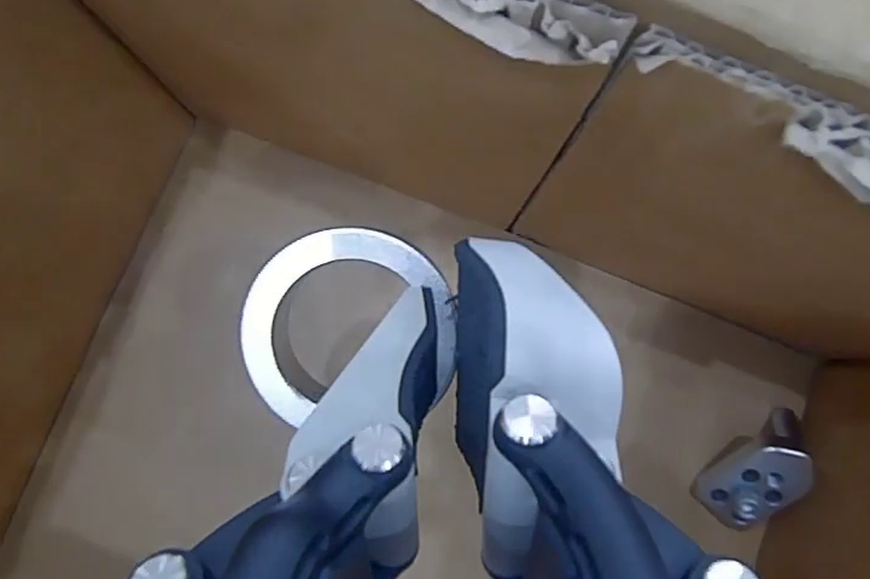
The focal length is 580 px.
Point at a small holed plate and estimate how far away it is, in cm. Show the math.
Position in the image: (753, 490)
Endpoints: (711, 513), (803, 443)
Apparent span = sqrt((803 - 711)^2 + (513 - 443)^2) = 116 px
Actual span: about 4.6 cm
Depth = focal length * actual span / apparent span = 580 * 4.6 / 116 = 23.0 cm
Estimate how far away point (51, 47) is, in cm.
15.4
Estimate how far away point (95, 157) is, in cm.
18.9
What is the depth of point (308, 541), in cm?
7.4
